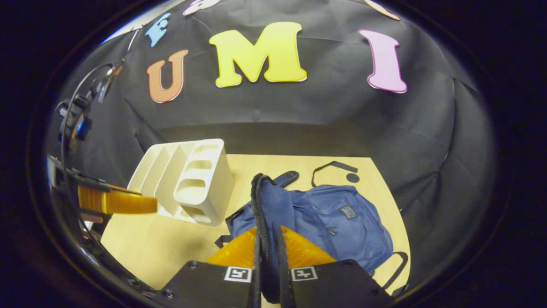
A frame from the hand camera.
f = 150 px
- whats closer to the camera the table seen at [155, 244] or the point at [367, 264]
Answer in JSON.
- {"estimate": "point at [367, 264]"}
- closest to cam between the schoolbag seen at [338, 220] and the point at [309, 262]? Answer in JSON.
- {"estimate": "point at [309, 262]"}
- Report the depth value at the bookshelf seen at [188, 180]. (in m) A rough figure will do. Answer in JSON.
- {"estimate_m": 0.37}
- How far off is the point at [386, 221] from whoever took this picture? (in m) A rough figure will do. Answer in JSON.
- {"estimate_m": 0.36}
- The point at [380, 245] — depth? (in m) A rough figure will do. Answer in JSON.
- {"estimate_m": 0.23}
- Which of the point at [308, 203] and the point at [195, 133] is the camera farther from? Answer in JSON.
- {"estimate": "point at [195, 133]"}
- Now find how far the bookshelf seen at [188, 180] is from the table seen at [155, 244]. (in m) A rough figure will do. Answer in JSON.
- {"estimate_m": 0.29}
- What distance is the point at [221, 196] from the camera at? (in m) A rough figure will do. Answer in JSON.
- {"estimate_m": 0.42}
